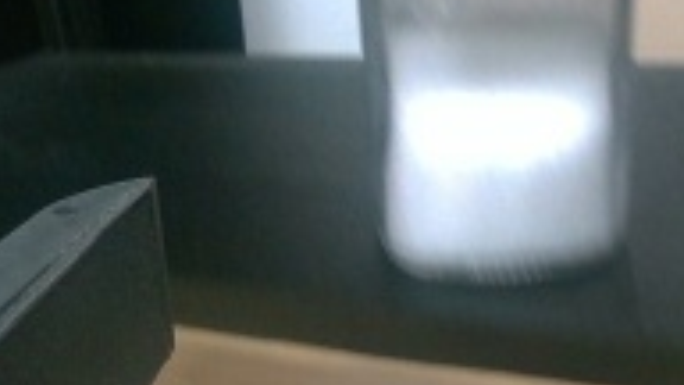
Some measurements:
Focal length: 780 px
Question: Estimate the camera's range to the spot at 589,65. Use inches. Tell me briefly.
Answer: 5.8 inches from the camera.

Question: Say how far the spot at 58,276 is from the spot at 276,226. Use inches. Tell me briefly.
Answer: About 5.0 inches.

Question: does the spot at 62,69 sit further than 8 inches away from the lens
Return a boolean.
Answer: true

